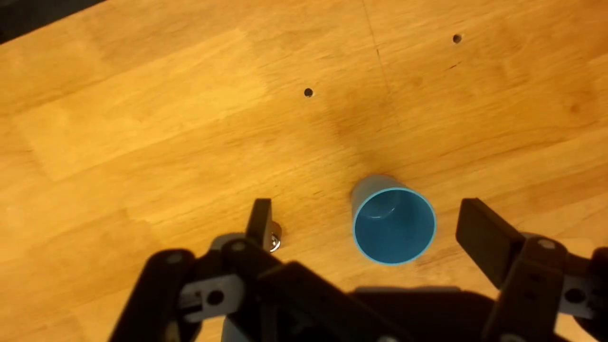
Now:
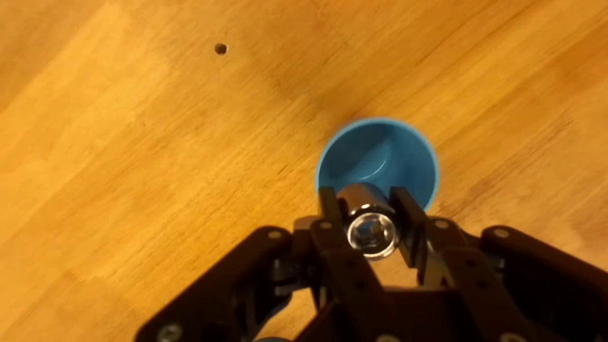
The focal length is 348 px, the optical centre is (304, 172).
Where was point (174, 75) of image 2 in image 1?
[266, 98]
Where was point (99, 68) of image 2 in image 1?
[212, 71]
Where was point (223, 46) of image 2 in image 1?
[311, 92]
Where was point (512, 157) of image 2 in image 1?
hidden
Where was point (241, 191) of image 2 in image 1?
[281, 196]
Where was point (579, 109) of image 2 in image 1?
[530, 223]
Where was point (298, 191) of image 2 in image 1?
[322, 211]
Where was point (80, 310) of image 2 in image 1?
[121, 240]
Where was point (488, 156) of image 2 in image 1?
hidden
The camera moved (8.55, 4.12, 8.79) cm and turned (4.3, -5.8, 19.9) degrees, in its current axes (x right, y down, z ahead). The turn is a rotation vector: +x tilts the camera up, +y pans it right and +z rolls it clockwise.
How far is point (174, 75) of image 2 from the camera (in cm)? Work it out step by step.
In image 1: (266, 98)
Lens distortion: small
Without the rotation = (266, 98) rotated by (-4.3, 5.8, -19.9) degrees = (283, 136)
Shift in x = 283 - 174 = 109 px
Pixels from centre = 283 - 304 = -21 px
Depth = (focal length * move right - pixels from centre * move ahead) / shift = (348 * 8.55 - (-21) * 8.79) / 109 = (2975.4 - (-184.59)) / 109 = 3159.99 / 109 = 29.0 cm
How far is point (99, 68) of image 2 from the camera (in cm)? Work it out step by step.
In image 1: (212, 71)
Lens distortion: small
Without the rotation = (212, 71) rotated by (-4.3, 5.8, -19.9) degrees = (226, 130)
Shift in x = 226 - 99 = 127 px
Pixels from centre = 226 - 304 = -78 px
Depth = (focal length * move right - pixels from centre * move ahead) / shift = (348 * 8.55 - (-78) * 8.79) / 127 = (2975.4 - (-685.62)) / 127 = 3661.02 / 127 = 28.8 cm
